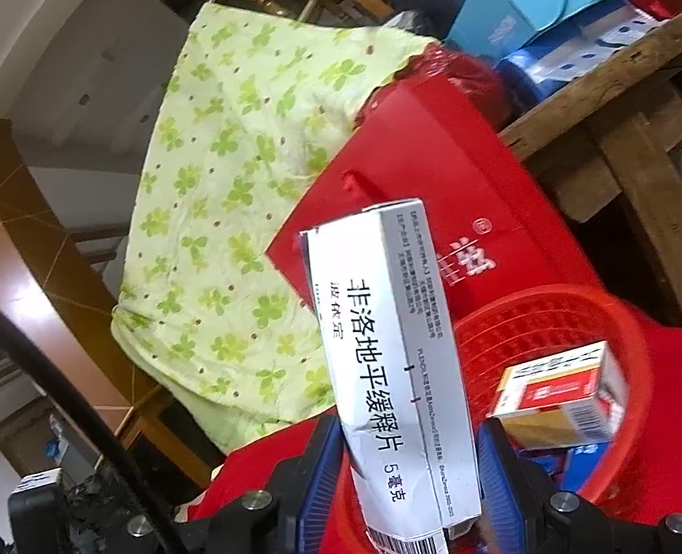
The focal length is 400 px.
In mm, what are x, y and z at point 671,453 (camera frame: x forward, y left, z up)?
(199, -246, -130)

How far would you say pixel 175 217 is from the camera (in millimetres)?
1329

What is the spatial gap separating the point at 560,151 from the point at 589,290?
25.7 centimetres

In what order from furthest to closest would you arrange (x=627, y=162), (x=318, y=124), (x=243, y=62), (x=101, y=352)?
(x=101, y=352) → (x=243, y=62) → (x=318, y=124) → (x=627, y=162)

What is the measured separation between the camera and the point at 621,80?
349 millimetres

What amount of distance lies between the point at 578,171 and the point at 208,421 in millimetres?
1401

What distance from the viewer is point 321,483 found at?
8.5 centimetres

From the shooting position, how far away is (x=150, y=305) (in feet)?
4.515

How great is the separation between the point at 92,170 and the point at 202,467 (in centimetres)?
275.7

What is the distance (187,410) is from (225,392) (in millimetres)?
341

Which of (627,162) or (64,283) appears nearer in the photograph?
(627,162)

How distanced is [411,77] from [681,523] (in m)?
0.534

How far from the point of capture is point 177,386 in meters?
1.364

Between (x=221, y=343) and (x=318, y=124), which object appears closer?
(x=318, y=124)

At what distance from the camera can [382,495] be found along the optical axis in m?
0.098

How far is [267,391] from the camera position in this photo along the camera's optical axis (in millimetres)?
1157

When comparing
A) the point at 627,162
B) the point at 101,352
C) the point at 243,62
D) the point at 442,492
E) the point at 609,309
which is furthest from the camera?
the point at 101,352

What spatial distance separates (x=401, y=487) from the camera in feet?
0.314

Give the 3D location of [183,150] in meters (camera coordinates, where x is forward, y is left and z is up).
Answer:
(1.300, 0.574, 0.460)

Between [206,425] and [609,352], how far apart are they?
1443mm

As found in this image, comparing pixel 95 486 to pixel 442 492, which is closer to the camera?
pixel 442 492

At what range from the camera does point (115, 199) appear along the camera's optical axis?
3.474 metres

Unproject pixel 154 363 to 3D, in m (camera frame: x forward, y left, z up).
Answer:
(1.298, 0.685, -0.290)
